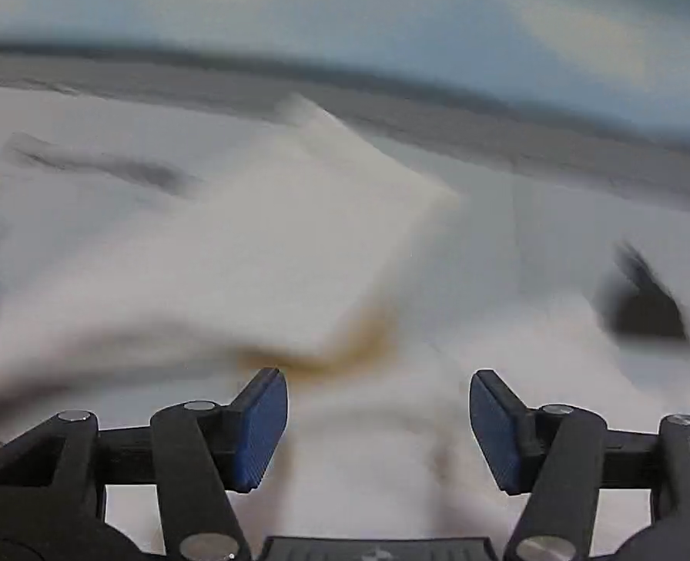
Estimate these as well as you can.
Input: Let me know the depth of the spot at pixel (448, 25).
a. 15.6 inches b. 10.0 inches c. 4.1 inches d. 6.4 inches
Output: a.
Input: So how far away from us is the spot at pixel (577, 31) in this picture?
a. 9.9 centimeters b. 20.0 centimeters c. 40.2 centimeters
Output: c.
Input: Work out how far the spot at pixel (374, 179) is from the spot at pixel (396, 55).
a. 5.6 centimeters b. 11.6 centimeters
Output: b.
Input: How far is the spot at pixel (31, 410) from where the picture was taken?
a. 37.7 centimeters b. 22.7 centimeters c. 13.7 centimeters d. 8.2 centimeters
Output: b.
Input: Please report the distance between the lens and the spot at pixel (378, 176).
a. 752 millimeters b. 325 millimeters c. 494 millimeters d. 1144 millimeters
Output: b.
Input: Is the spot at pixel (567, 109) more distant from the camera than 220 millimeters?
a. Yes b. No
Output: a.
